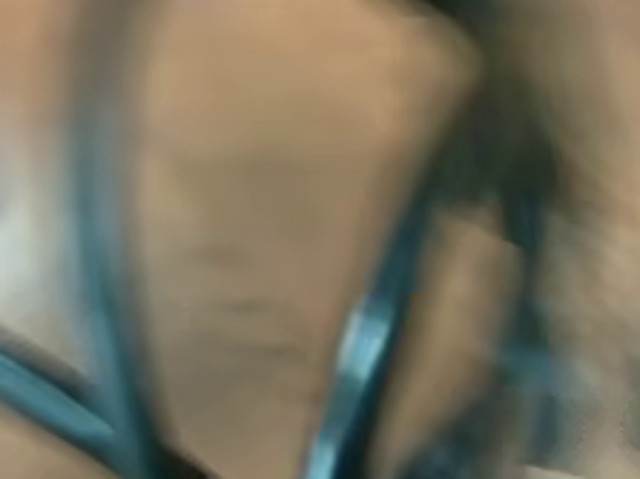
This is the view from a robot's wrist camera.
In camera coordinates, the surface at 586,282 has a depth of 377 millimetres.
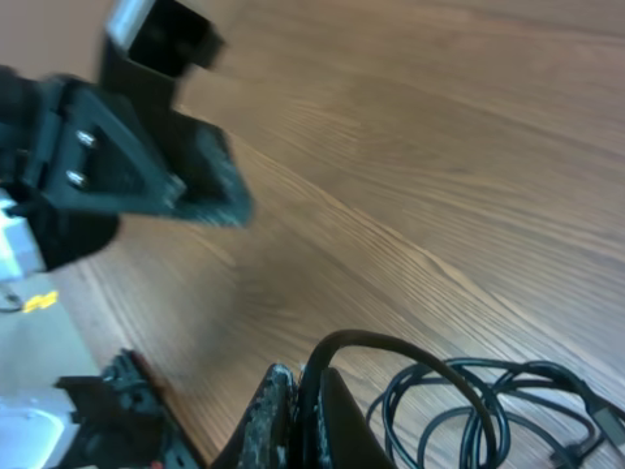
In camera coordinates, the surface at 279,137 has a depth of 718 millimetres.
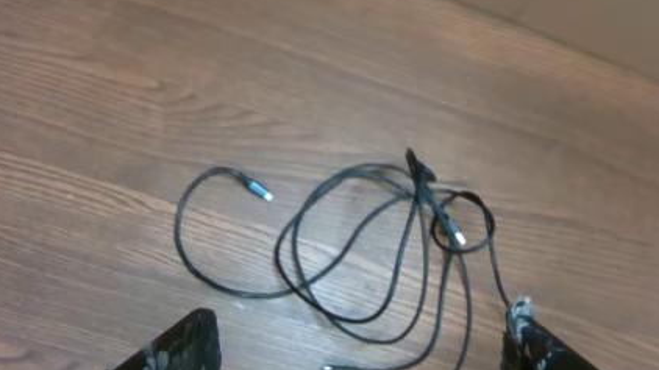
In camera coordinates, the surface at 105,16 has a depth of 571 millimetres.
